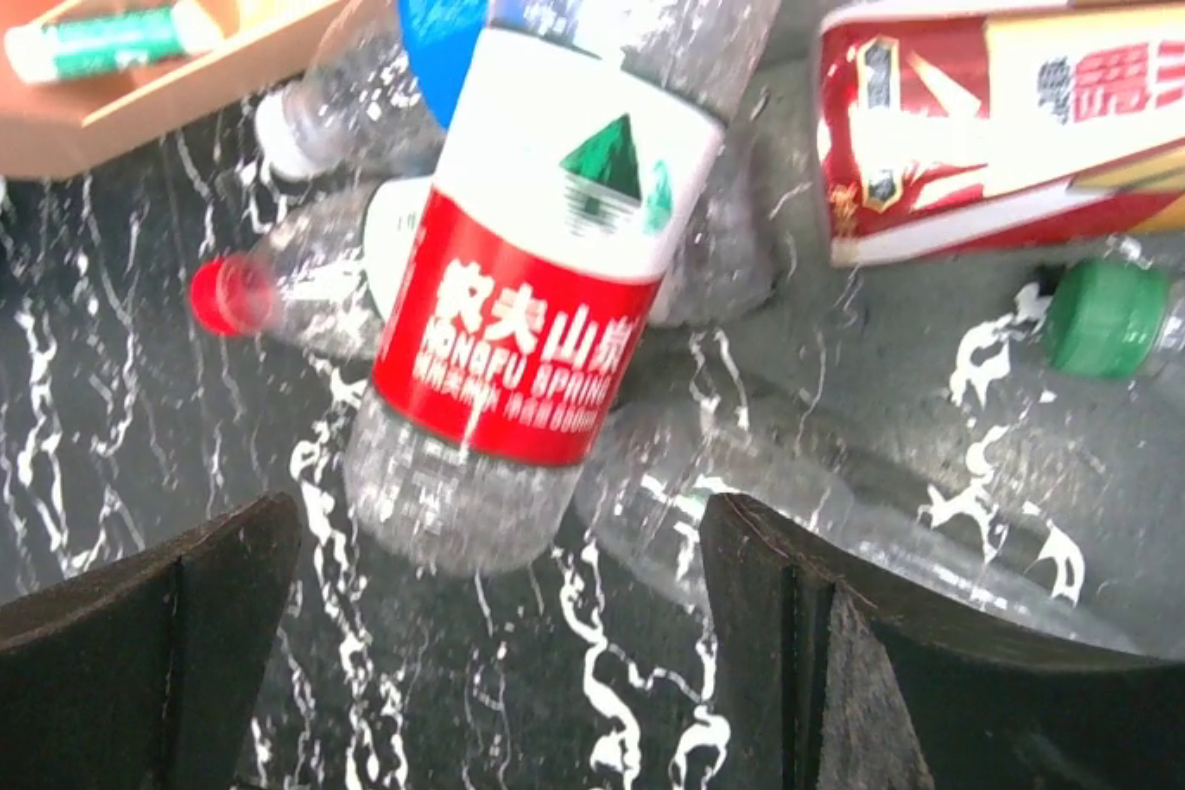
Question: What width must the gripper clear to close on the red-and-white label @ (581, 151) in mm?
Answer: approximately 57 millimeters

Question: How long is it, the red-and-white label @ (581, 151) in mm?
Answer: approximately 88 millimeters

